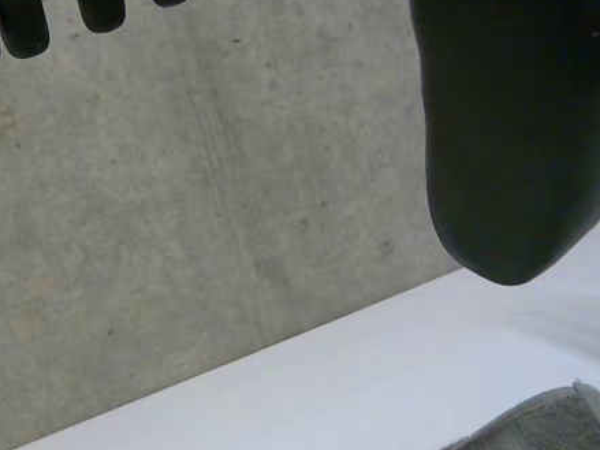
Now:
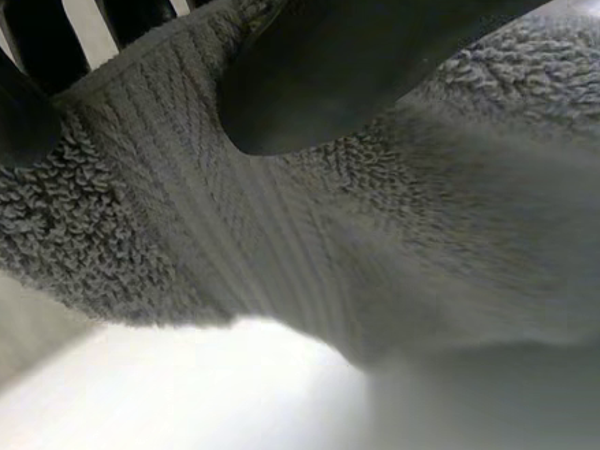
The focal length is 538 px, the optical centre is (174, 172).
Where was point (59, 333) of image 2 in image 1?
out of view
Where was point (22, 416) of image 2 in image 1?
out of view
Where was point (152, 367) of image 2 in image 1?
out of view
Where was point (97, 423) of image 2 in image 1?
out of view
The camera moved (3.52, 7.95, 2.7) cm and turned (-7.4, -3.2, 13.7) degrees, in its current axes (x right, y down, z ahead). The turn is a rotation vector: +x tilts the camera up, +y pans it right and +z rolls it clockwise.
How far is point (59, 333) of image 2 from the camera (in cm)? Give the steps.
Match in image 1: out of view, so can't triangulate
Estimated depth ~ 71.4 cm
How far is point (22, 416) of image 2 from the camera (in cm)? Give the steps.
Match in image 1: out of view, so can't triangulate
Estimated depth ~ 60.7 cm
